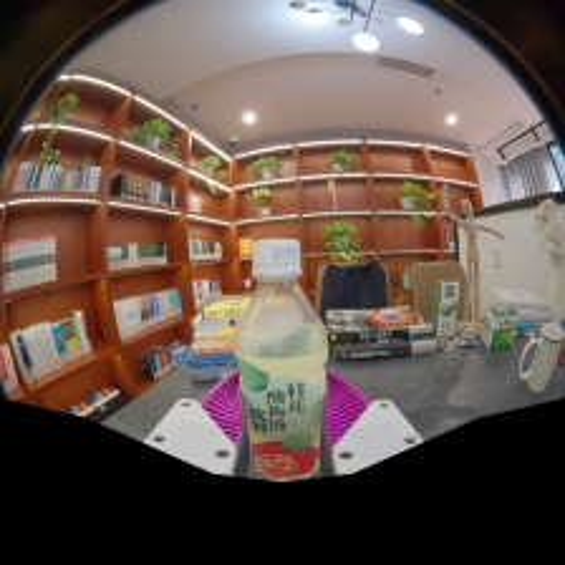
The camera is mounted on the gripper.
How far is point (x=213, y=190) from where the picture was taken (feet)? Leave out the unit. 7
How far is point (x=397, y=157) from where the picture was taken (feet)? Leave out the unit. 7
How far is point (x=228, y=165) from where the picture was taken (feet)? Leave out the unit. 8
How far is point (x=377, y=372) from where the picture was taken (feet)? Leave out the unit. 1
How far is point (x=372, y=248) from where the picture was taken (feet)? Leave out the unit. 8
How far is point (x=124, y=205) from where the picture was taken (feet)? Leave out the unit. 4
